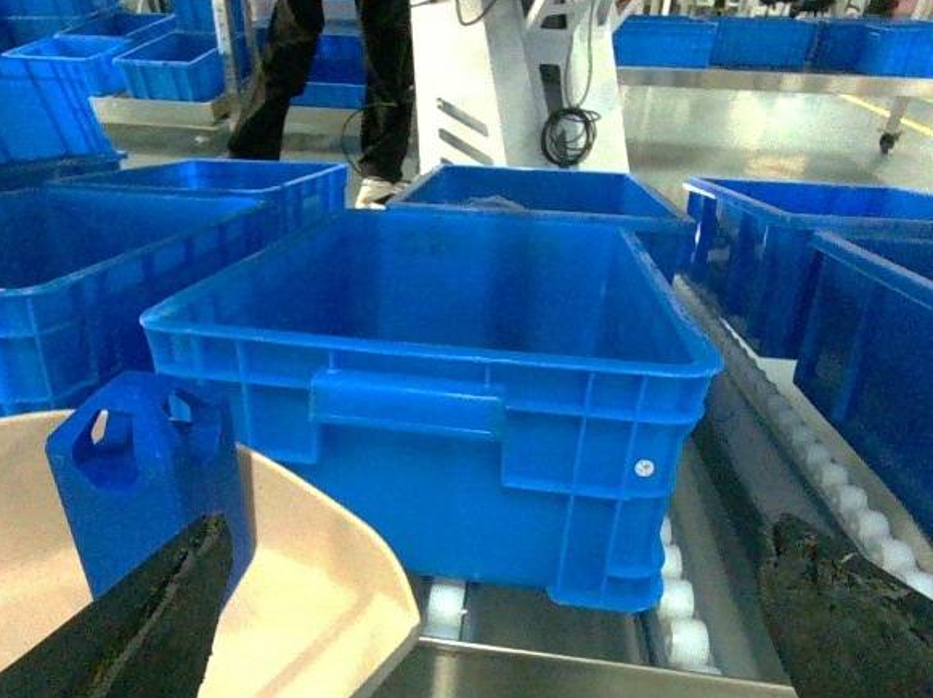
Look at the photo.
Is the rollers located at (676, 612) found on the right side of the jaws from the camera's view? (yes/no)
yes
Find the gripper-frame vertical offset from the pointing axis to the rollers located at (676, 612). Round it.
down by 25 cm
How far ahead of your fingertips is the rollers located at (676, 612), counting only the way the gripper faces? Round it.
21 cm
